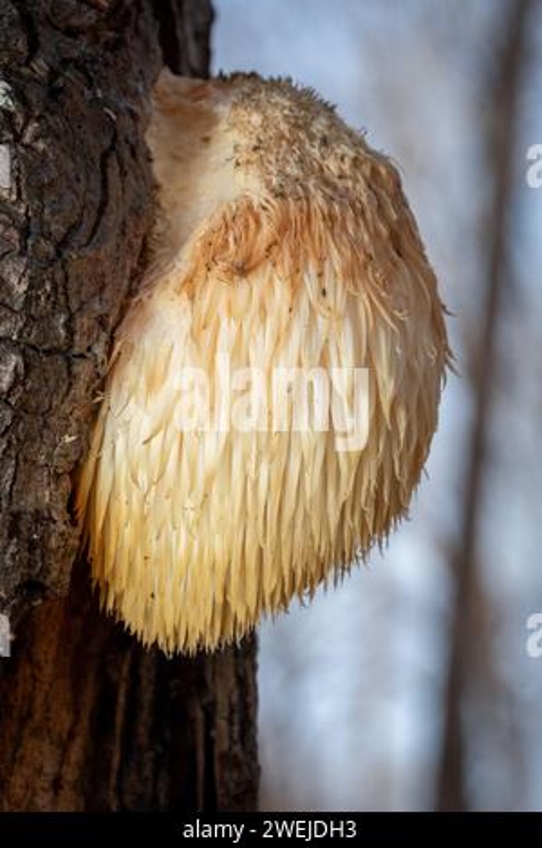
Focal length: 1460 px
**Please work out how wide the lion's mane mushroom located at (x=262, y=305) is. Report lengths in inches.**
4.3in

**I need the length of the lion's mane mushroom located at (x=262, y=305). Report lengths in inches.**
7.5in

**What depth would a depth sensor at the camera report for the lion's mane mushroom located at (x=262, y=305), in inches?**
19.2in

